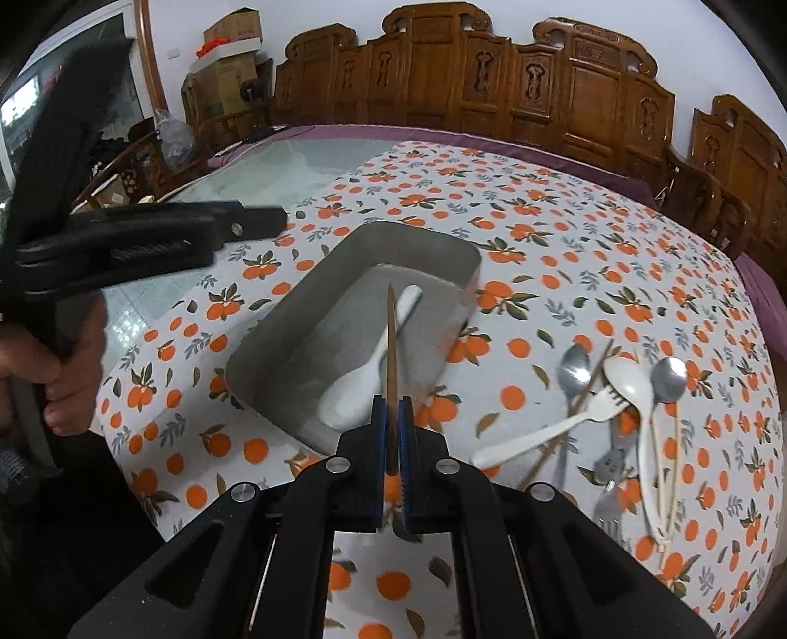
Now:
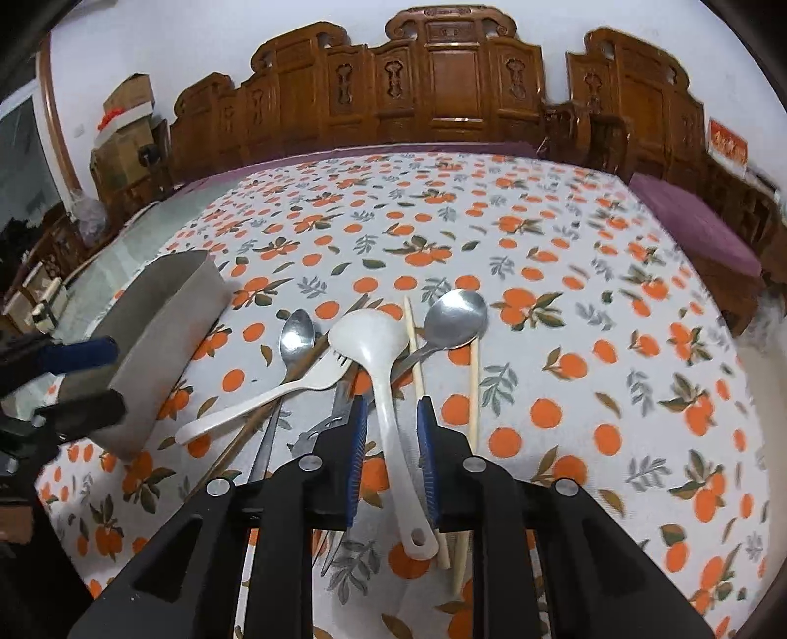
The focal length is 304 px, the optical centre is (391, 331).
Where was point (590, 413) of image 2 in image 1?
[719, 462]
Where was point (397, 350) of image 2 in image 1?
[651, 400]
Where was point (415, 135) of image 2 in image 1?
[545, 144]
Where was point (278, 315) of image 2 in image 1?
[540, 335]
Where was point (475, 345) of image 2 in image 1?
[678, 402]
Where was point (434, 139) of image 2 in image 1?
[563, 153]
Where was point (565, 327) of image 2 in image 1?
[713, 399]
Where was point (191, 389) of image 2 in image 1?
[456, 398]
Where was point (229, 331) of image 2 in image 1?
[487, 337]
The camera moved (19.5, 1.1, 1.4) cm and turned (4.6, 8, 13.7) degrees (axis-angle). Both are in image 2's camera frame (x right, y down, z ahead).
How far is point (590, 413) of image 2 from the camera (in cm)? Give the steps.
Same point in image 1: (719, 462)
Lens distortion: too large to triangulate
Estimated depth ≈ 15.5 cm
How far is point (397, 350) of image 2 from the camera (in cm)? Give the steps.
Same point in image 1: (651, 400)
Lens distortion: too large to triangulate
Estimated depth ≈ 18.9 cm
